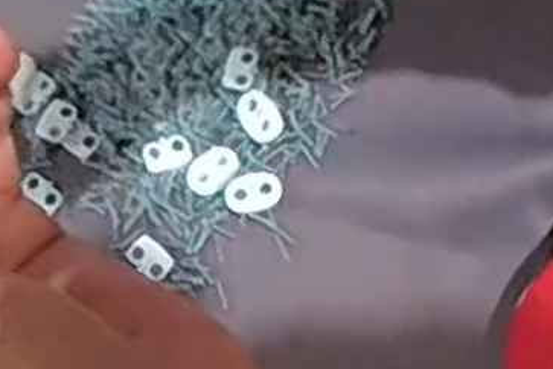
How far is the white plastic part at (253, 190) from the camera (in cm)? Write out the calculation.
Edge pixels: (223, 193), (282, 193)
Physical span ≈ 2.4 cm
Span in the image = 282 - 223 = 59 px
Focal length ≈ 1100 px
Distance = focal length * physical span / span in the image = 1100 * 2.4 / 59 = 44.7 cm
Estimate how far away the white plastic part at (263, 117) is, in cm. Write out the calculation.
Edge pixels: (245, 91), (275, 141)
Physical span ≈ 2.3 cm
Span in the image = sqrt((275 - 245)^2 + (141 - 91)^2) = 58 px
Distance = focal length * physical span / span in the image = 1100 * 2.3 / 58 = 43.6 cm
